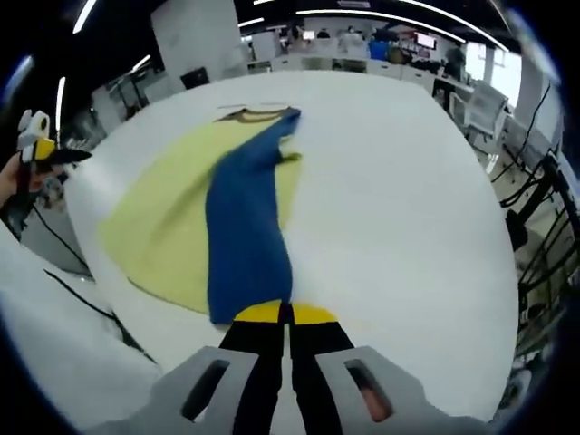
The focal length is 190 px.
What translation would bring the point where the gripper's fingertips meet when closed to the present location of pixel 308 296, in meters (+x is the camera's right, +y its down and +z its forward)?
(0.007, 0.011, 0.025)

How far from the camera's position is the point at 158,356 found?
0.121m

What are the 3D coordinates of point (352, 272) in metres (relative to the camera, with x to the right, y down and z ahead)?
(0.058, 0.048, 0.161)

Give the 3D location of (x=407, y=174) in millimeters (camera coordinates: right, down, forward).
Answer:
(170, -62, 228)

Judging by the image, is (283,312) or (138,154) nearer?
(283,312)

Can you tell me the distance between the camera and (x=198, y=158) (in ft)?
1.019

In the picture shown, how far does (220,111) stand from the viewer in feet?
1.646

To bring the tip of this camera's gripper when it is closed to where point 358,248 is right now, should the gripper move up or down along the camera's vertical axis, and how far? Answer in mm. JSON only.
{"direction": "up", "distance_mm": 26}

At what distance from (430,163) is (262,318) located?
32.0 centimetres

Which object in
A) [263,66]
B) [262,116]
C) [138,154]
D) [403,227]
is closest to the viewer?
[403,227]

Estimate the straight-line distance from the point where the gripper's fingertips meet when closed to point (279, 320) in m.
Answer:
0.043

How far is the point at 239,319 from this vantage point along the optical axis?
0.282 feet

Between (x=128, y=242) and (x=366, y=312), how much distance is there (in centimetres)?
31.5

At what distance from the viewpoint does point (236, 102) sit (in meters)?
0.529

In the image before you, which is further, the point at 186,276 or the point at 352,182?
the point at 352,182

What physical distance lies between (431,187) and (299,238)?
0.199 meters

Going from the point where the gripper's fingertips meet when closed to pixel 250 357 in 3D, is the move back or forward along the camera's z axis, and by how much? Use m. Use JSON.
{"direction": "back", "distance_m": 0.069}

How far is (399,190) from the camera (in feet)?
0.695

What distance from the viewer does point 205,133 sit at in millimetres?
371

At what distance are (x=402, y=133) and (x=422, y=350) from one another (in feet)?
1.177

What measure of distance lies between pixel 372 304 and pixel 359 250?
0.175 feet

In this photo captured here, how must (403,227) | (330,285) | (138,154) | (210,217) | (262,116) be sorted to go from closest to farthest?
(330,285)
(403,227)
(210,217)
(262,116)
(138,154)

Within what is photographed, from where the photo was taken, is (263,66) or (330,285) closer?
(330,285)

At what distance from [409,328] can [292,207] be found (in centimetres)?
17.4

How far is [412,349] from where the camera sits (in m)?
0.106

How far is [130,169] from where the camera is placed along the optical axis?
15.12 inches

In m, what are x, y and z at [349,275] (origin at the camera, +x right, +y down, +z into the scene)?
(0.055, 0.050, 0.159)
